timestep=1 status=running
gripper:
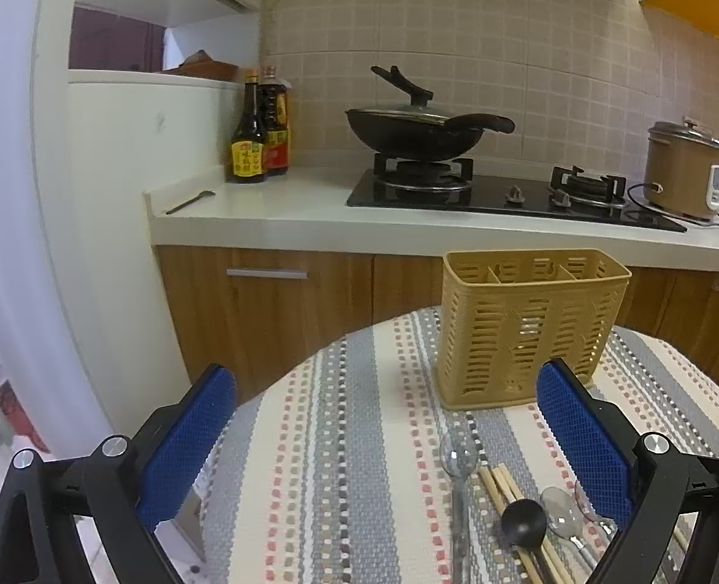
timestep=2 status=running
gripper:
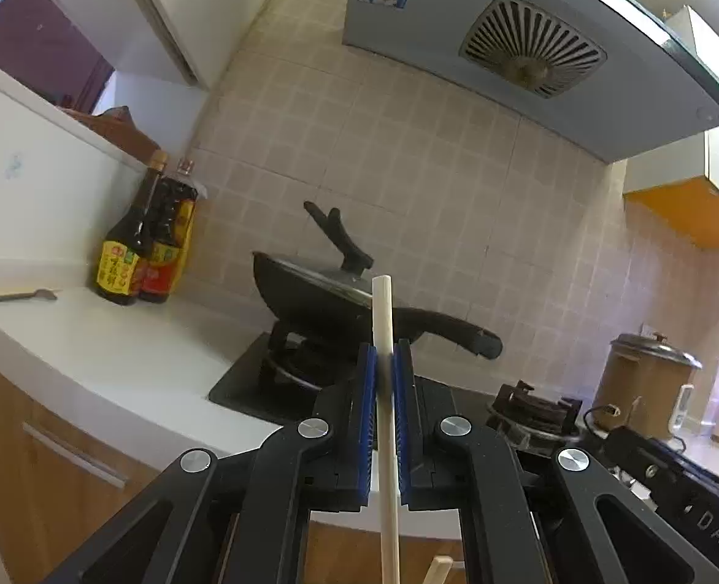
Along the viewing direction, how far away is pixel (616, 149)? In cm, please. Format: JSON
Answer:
{"result_cm": 86.3}
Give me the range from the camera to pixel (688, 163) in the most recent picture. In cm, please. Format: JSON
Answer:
{"result_cm": 68.5}
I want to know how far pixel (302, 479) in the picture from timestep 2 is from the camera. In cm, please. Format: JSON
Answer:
{"result_cm": 7.2}
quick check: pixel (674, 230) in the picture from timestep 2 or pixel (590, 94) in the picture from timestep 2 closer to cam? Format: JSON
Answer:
{"result": "pixel (590, 94) in the picture from timestep 2"}
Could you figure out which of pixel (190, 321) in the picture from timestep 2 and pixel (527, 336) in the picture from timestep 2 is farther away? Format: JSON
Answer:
{"result": "pixel (527, 336) in the picture from timestep 2"}
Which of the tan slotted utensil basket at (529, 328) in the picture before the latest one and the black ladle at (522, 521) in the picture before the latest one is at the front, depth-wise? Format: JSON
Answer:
{"result": "black ladle"}
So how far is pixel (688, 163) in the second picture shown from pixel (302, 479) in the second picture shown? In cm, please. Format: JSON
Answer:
{"result_cm": 114.9}
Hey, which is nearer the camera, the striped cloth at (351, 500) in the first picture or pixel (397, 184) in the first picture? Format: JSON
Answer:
{"result": "striped cloth at (351, 500) in the first picture"}
